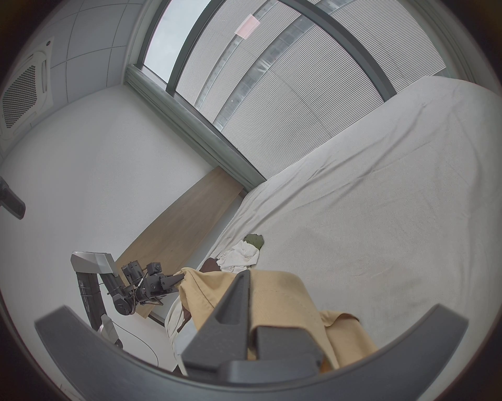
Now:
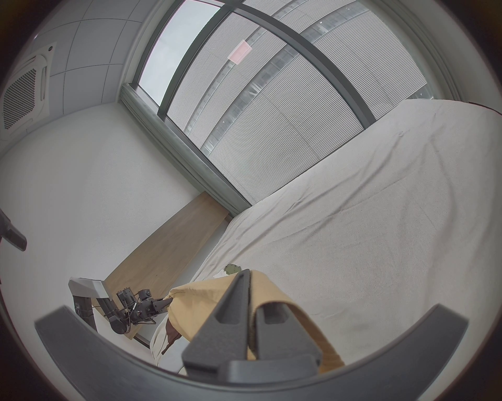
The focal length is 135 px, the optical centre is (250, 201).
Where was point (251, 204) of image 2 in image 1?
[266, 178]
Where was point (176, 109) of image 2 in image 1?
[184, 86]
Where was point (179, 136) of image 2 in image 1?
[190, 111]
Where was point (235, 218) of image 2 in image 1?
[250, 192]
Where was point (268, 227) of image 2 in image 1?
[290, 195]
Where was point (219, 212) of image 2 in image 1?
[233, 187]
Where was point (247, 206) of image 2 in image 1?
[262, 180]
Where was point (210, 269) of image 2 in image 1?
[227, 242]
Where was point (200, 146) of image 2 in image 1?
[211, 122]
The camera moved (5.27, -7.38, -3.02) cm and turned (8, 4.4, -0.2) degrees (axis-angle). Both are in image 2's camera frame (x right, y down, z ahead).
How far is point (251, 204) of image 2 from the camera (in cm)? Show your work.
In image 1: (266, 178)
Lens distortion: small
Without the rotation = (266, 178) rotated by (-8, -4.4, 0.2) degrees = (255, 197)
Parallax in y = 197 - 204 = -7 px, too small to triangulate
Depth: about 155.5 cm
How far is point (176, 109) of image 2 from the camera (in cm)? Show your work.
In image 1: (184, 86)
Lens distortion: too large to triangulate
Depth: about 128.4 cm
